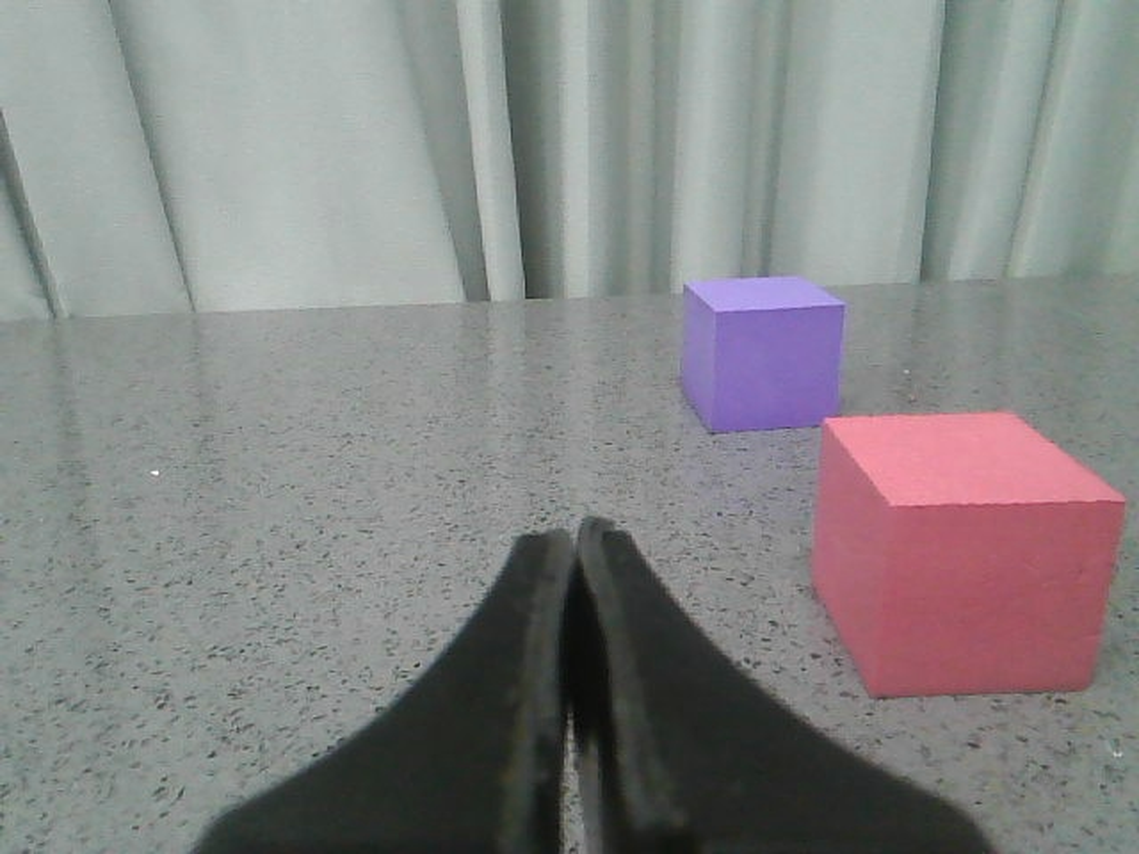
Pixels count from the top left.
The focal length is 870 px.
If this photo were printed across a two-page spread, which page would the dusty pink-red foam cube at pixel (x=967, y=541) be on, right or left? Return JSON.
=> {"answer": "right"}
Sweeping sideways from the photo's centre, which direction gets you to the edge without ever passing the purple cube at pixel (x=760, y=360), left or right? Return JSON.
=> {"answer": "left"}
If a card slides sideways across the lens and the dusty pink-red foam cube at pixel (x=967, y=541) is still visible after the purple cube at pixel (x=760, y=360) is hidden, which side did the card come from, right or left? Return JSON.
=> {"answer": "left"}
